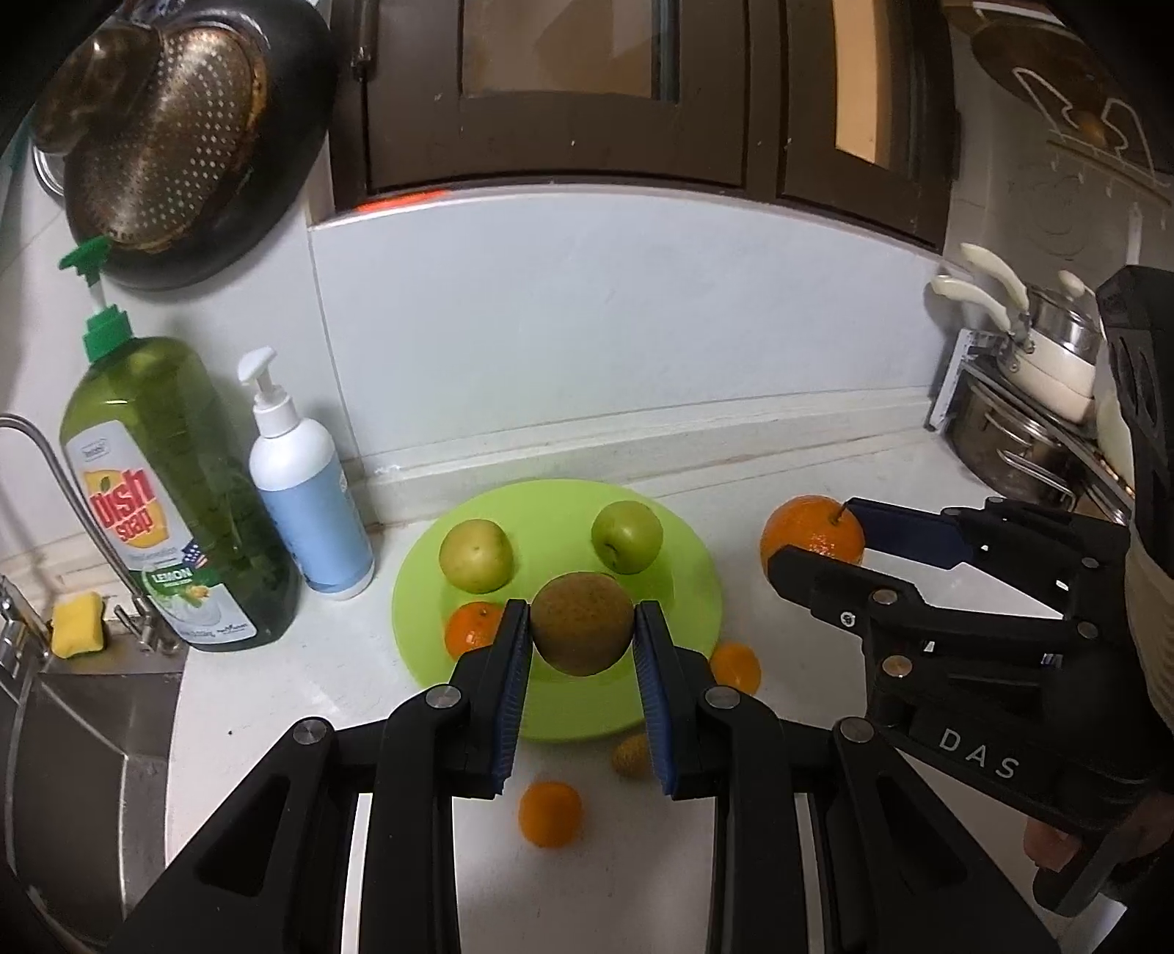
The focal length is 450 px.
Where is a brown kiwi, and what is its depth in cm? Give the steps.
Location: (582, 622)
Edges: (531, 624), (632, 624)
Span in pixels = 632 - 531 = 101 px
Physical span: about 2.5 cm
Depth = focal length * physical span / span in pixels = 450 * 2.5 / 101 = 11.1 cm
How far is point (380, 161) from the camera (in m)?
0.250
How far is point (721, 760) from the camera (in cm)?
6.4
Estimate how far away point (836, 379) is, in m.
0.436
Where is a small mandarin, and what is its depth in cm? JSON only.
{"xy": [470, 628], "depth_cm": 24.1}
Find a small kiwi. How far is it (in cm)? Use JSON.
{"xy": [633, 754], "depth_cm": 20.1}
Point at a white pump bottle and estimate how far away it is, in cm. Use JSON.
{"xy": [309, 485], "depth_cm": 23.5}
